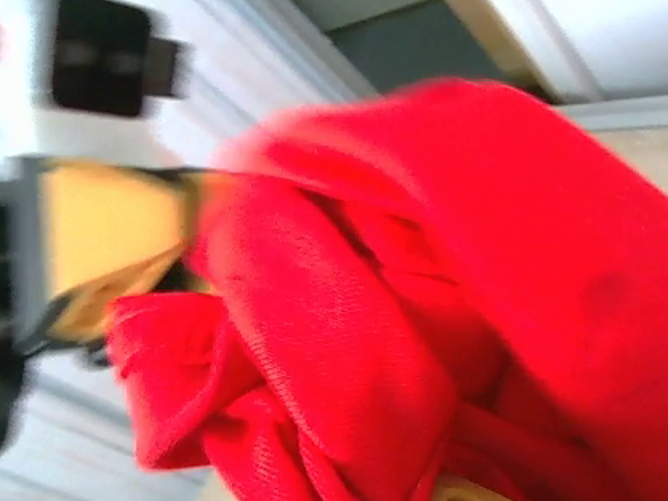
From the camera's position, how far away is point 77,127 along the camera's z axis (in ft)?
0.784

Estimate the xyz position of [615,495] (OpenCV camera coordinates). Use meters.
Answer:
(0.044, 0.038, 0.092)

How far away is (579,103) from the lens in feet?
2.578

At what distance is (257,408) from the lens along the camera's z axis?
86 mm

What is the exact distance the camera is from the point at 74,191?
17.7 centimetres

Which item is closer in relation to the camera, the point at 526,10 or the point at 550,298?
the point at 550,298

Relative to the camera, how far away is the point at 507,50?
780 mm

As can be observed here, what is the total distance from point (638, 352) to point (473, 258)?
28mm

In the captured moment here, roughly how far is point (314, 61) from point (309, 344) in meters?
0.841

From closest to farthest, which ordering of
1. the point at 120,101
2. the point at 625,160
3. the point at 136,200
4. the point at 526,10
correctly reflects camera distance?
the point at 136,200, the point at 120,101, the point at 625,160, the point at 526,10

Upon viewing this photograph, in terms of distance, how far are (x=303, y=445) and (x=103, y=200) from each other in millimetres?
118

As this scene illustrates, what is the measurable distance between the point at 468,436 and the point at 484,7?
2.399 ft

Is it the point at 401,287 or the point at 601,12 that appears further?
the point at 601,12

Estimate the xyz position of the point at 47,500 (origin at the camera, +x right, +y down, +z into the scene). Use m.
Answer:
(-0.346, 0.303, 0.781)

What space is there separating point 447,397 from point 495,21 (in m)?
0.743

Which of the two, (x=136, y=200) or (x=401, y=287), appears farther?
(x=136, y=200)

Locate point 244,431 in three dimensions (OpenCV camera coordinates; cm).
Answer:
(-1.2, 2.4, 8.5)

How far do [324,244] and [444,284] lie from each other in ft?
0.061

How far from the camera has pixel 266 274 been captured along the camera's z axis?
0.089m

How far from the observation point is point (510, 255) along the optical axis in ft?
0.300

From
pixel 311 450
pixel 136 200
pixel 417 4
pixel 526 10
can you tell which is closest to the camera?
pixel 311 450

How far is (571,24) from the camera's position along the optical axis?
68.9cm

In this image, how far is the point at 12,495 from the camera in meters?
0.761
